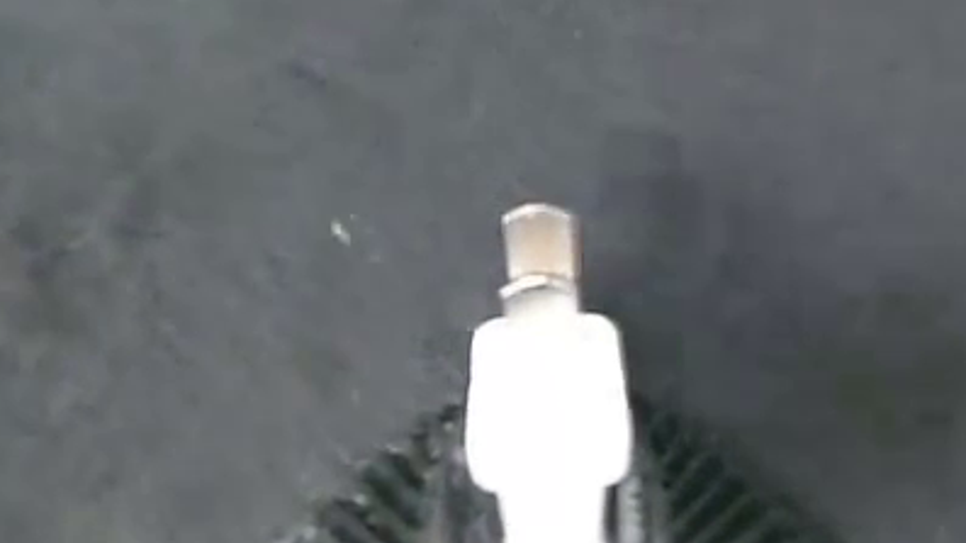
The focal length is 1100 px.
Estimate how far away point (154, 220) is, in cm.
12.6
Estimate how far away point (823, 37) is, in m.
0.11
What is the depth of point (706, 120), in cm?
11.8
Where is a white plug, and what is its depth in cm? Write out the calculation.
Pixel: (548, 415)
Endpoints: (465, 439), (631, 439)
Span in the image = 631 - 465 = 166 px
Real span: about 1.7 cm
Distance = focal length * real span / span in the image = 1100 * 1.7 / 166 = 11.3 cm
